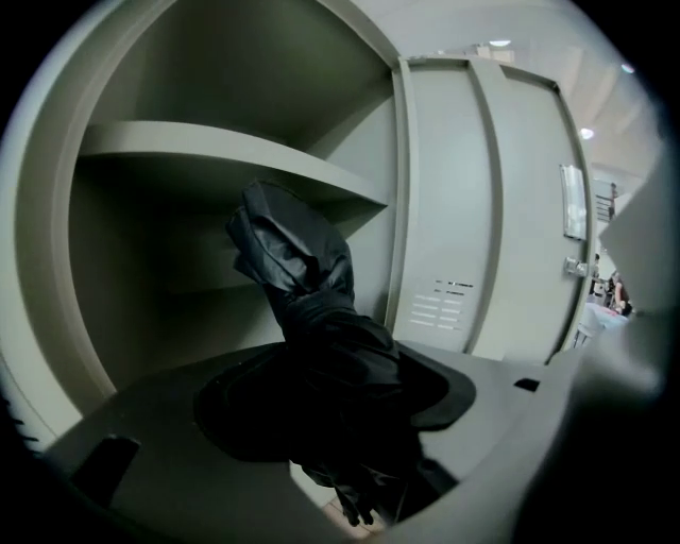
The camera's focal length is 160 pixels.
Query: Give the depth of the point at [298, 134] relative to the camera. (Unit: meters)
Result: 0.318 m
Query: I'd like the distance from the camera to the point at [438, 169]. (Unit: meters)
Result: 0.146 m
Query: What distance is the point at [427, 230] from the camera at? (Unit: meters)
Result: 0.165 m
